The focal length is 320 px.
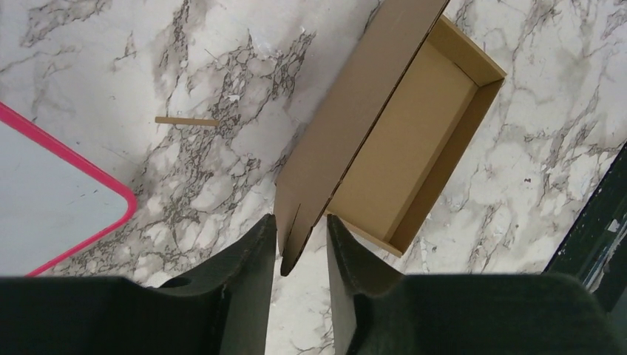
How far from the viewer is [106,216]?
0.726 feet

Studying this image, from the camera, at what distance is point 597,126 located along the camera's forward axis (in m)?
0.378

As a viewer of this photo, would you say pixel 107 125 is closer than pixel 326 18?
Yes

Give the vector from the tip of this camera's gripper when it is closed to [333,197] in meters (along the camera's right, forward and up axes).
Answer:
(0.023, 0.152, 0.003)

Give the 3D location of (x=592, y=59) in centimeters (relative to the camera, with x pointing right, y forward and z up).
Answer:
(31.8, 36.5, 14.0)

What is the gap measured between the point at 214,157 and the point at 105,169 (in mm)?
84

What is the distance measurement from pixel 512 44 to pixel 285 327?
1.221 feet

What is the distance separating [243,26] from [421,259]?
0.925ft

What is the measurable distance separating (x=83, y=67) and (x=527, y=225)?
46.2 centimetres

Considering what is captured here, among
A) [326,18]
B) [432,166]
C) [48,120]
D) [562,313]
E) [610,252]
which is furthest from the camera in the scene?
[610,252]

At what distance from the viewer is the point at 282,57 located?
0.278 meters

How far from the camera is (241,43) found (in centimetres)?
26.9

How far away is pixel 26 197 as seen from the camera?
0.179 m

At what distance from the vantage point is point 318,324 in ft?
1.034

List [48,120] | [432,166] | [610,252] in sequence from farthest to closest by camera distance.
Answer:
1. [610,252]
2. [432,166]
3. [48,120]

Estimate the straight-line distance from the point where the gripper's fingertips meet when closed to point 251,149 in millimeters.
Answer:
148

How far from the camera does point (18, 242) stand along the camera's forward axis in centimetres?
19.8

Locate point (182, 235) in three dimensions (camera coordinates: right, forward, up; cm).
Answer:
(-11.5, 27.4, -4.7)

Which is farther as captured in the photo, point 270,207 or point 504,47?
point 504,47

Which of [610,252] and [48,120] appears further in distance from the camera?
[610,252]

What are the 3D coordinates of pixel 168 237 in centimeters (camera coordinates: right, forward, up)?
(-12.6, 27.1, -4.7)

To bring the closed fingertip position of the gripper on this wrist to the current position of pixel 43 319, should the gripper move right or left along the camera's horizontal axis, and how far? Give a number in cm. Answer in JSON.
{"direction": "left", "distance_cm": 2.0}

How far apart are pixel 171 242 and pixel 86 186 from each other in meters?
0.094

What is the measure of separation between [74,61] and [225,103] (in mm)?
114

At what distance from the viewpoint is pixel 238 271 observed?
8.2 cm

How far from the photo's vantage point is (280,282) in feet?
0.986

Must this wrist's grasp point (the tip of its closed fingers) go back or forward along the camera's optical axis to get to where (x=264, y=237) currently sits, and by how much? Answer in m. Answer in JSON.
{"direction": "back", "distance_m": 0.036}
